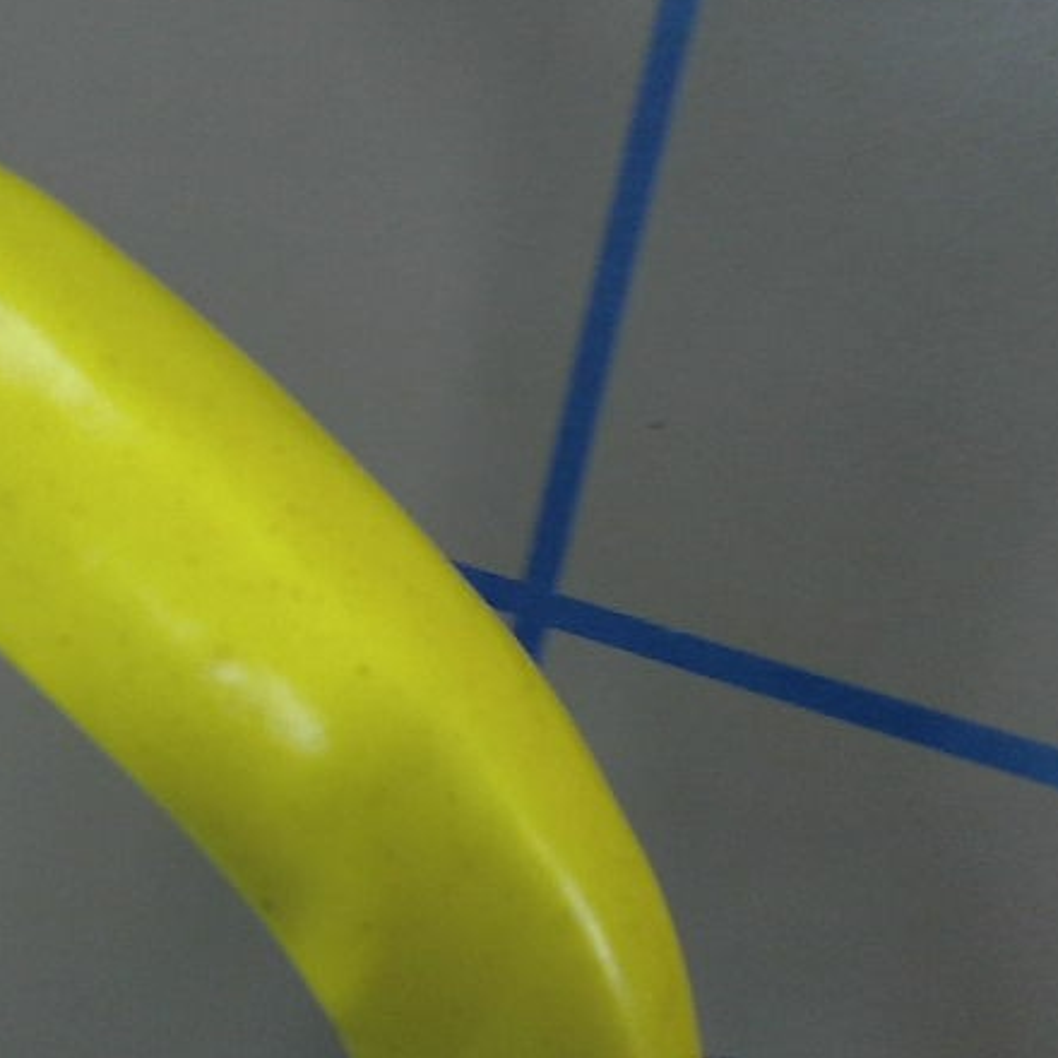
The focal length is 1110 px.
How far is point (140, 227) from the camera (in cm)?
34.1
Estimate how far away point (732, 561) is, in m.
0.295
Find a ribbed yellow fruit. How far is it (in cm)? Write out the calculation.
Location: (68, 455)
Edge pixels: (70, 714), (352, 460)
Apparent span = sqrt((352 - 70)^2 + (714 - 460)^2) = 380 px
Real span ≈ 3.6 cm
Distance = focal length * real span / apparent span = 1110 * 3.6 / 380 = 10.5 cm
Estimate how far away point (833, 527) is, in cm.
28.6
